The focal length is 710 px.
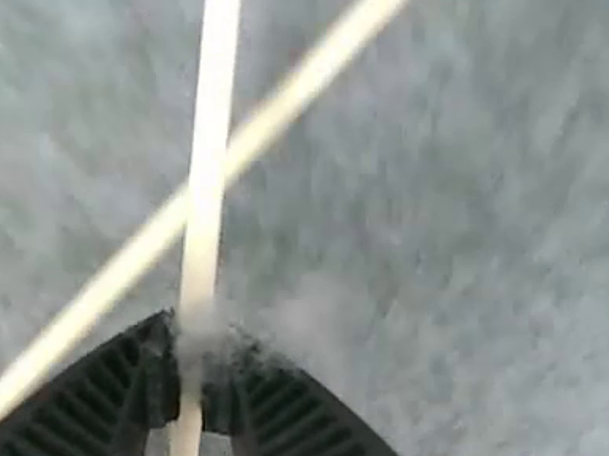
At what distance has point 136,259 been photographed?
0.488 ft

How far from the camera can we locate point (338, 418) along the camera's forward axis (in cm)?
10.4

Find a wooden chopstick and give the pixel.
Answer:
(213,130)

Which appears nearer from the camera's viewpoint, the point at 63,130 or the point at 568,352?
the point at 63,130

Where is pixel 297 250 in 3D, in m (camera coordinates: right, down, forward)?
(-0.002, 0.005, 0.160)

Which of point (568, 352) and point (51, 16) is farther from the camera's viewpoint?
point (568, 352)

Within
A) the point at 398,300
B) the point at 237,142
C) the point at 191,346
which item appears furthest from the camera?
the point at 398,300

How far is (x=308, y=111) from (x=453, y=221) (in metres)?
0.044

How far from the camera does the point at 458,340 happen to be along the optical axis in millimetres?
177

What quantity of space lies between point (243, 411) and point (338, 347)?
0.063 metres

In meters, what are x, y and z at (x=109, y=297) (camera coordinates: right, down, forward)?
(-0.042, 0.015, 0.150)

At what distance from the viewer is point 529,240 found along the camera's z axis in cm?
17.5

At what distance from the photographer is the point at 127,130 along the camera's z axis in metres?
0.143

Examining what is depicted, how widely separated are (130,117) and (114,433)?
2.69 inches

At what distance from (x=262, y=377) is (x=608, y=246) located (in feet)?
0.348

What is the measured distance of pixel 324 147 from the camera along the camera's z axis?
0.510 feet

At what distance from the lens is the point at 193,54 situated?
143 millimetres

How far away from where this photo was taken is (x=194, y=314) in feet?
0.410
